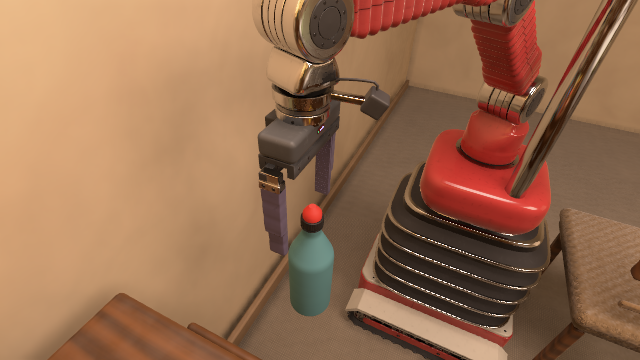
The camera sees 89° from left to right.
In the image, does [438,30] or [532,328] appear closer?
[532,328]

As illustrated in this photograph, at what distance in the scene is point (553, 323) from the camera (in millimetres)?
1454

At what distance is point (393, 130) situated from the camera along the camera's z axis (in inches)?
105.92

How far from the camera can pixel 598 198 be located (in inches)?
83.44

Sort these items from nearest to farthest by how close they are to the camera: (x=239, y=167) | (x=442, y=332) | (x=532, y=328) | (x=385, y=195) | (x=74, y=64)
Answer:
1. (x=74, y=64)
2. (x=239, y=167)
3. (x=442, y=332)
4. (x=532, y=328)
5. (x=385, y=195)

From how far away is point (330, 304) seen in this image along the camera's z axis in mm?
1487

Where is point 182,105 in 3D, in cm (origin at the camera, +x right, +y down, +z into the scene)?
(-31.1, -16.8, 74.4)

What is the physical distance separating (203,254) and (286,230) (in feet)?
2.214

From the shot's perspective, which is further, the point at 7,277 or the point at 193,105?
the point at 193,105

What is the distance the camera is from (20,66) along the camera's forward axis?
0.455 m

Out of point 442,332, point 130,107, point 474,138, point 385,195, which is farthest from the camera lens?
point 385,195

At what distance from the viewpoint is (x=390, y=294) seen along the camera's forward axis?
1.329 meters

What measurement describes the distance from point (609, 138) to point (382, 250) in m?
2.698

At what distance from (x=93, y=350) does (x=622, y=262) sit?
1.412 m

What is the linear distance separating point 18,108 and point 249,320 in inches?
44.36

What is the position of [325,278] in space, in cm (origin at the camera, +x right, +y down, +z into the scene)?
(0.9, 15.7, 52.4)

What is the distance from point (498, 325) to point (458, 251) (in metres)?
0.395

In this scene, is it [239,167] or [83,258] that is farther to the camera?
[239,167]

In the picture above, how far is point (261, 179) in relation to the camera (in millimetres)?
365

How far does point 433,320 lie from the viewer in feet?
4.209

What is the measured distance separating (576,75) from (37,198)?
38.48 inches

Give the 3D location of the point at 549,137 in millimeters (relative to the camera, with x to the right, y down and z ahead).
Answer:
(498, -92, 714)

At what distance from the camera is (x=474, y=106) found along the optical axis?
307.9 cm
